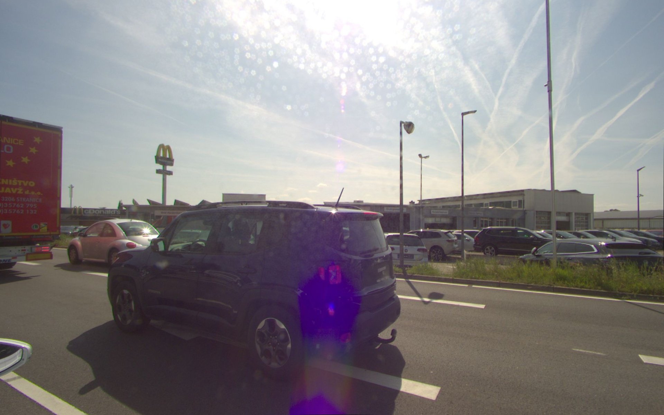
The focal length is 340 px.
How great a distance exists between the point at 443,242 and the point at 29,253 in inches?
708

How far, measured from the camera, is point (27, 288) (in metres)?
7.30

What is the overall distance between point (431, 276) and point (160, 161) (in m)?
53.5

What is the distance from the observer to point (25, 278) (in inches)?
334

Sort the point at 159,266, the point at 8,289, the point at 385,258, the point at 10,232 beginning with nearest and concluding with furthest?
1. the point at 385,258
2. the point at 159,266
3. the point at 8,289
4. the point at 10,232

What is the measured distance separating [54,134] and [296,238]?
32.3ft

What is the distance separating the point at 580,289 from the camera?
22.5 ft

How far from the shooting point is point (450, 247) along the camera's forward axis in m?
19.5

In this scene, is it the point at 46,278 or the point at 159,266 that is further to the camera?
the point at 46,278

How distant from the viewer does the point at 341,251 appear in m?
3.12

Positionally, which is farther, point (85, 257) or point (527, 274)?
point (85, 257)

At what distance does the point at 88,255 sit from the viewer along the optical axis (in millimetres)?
11239

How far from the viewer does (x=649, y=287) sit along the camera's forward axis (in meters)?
6.47

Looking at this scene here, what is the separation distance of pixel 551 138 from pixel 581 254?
126 inches

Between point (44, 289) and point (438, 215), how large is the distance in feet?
127

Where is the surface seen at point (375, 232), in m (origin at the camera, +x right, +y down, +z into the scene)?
(0.47, 0.20, 3.74)

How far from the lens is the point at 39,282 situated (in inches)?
314

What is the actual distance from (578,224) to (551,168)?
5723cm

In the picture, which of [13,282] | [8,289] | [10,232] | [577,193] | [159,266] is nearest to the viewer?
[159,266]

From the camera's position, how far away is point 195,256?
3.79m

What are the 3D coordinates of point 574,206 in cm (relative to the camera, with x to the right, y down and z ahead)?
(3610, -100, 5061)

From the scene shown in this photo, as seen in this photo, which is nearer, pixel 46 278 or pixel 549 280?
pixel 549 280

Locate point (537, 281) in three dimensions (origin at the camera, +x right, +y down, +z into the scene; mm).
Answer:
(4474, 1412, 7402)
